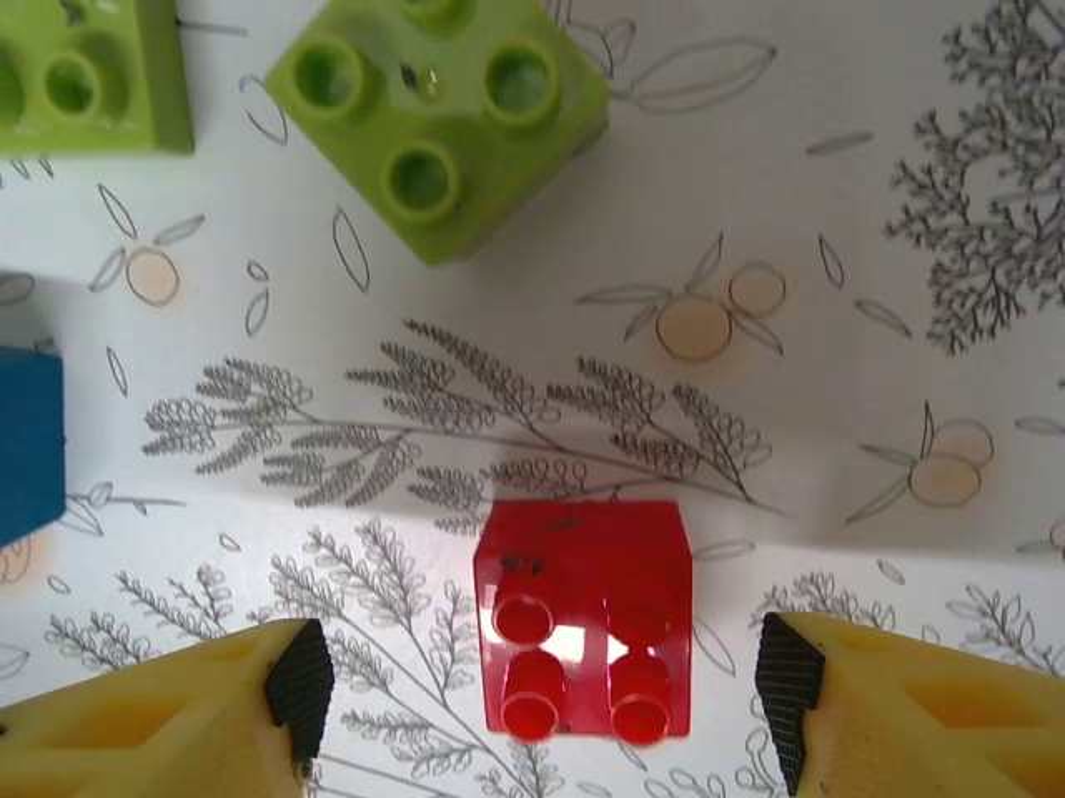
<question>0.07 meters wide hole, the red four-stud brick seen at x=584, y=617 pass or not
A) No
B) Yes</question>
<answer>B) Yes</answer>
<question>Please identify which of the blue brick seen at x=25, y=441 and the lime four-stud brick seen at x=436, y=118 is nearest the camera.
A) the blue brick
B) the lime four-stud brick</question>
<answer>B) the lime four-stud brick</answer>
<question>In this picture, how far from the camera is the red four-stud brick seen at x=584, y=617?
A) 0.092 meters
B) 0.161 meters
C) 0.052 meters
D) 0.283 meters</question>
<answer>A) 0.092 meters</answer>
